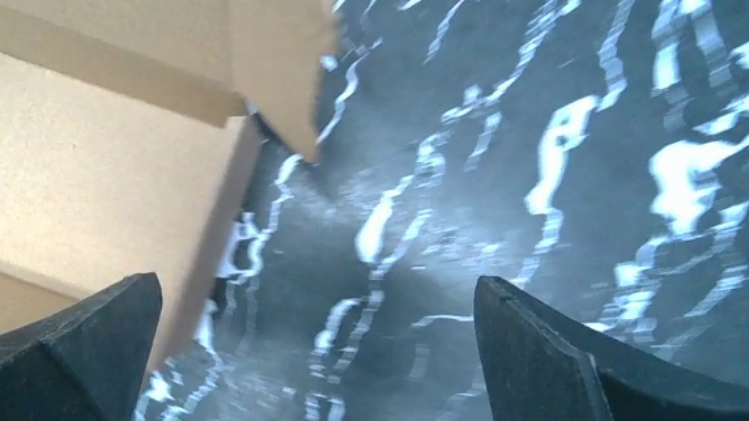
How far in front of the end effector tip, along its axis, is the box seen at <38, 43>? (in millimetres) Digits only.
109
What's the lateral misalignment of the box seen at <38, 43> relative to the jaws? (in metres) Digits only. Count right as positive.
-0.107
